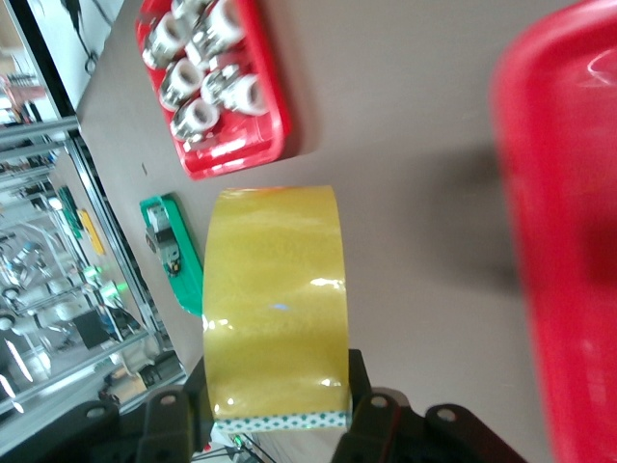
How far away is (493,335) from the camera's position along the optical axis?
321 millimetres

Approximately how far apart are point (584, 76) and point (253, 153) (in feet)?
1.136

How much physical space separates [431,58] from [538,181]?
0.389 feet

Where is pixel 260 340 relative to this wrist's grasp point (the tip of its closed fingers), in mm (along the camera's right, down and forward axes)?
(-6, -25, -42)

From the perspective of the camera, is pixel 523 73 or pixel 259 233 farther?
pixel 523 73

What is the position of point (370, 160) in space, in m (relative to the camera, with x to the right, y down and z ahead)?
(0.057, -0.069, 0.354)

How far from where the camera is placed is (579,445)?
0.882ft

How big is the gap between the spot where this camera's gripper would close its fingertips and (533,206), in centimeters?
17.6

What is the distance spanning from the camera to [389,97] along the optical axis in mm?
311

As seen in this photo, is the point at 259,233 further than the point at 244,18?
No

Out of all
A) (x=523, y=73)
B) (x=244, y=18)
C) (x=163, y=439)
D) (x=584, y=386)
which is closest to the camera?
(x=163, y=439)

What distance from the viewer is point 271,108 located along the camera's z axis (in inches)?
15.45

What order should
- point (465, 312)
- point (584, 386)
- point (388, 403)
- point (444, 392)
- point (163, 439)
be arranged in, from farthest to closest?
point (444, 392)
point (465, 312)
point (584, 386)
point (388, 403)
point (163, 439)

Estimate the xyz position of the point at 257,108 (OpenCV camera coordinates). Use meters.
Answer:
(-0.058, -0.137, 0.409)

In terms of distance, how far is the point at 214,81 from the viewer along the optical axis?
0.442 meters

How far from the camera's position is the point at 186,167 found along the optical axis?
2.117 ft

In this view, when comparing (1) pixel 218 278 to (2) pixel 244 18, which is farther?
(2) pixel 244 18

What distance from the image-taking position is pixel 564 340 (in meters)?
0.249

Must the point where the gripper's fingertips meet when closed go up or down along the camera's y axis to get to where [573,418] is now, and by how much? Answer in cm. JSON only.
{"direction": "down", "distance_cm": 7.2}

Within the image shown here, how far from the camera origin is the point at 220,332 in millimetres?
122

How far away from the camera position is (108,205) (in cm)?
212.3

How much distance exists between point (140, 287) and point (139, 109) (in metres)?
1.637

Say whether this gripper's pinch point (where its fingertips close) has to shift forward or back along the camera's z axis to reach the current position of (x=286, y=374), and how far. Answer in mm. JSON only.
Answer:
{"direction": "back", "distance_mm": 40}

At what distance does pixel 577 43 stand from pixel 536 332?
179 millimetres

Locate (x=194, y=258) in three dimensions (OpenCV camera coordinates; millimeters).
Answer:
(-281, 60, 898)

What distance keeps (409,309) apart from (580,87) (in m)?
0.248

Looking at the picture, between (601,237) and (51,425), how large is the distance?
11.26 inches
